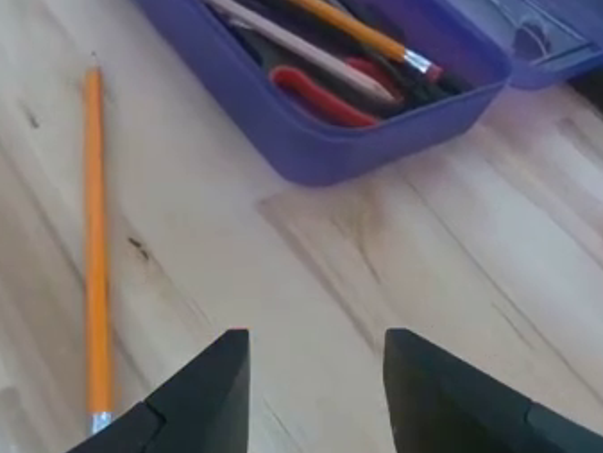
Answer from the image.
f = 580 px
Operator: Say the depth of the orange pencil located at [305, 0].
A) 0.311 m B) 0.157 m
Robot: A)
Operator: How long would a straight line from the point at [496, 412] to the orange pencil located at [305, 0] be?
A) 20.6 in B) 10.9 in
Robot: B)
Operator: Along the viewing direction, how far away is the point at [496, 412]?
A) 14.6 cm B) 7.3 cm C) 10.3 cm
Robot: B)
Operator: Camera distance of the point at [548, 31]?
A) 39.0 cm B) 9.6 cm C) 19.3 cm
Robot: A)
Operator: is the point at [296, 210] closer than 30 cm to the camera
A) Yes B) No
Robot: A)
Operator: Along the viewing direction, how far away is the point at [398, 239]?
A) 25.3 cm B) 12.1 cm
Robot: A)
